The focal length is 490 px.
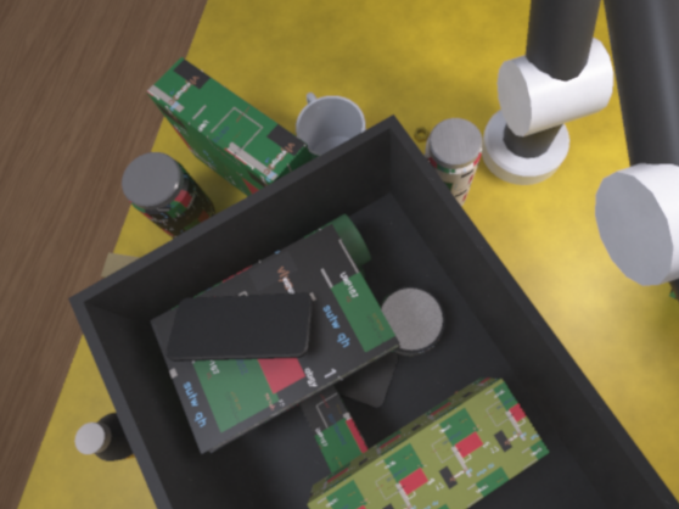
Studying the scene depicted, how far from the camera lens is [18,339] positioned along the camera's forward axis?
1483 mm

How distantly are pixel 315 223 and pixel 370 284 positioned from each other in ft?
0.362

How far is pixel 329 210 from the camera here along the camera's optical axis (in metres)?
0.648

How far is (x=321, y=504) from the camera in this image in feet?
1.376

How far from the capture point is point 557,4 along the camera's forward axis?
47.5 cm

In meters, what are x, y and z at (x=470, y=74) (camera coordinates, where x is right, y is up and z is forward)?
(0.201, 0.275, 0.759)

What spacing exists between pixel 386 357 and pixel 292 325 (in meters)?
0.169

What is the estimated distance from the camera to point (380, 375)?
24.46 inches

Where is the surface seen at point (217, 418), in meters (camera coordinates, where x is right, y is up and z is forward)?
(-0.127, -0.170, 0.514)

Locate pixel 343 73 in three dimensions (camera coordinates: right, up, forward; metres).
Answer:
(0.007, 0.282, 0.782)

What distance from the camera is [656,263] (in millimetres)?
338

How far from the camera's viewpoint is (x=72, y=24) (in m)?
1.838

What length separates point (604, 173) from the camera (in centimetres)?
68.8

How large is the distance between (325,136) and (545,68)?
0.320 meters

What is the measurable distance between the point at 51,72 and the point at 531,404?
1900mm

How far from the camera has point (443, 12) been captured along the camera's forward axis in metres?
0.799

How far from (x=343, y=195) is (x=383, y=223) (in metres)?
0.088
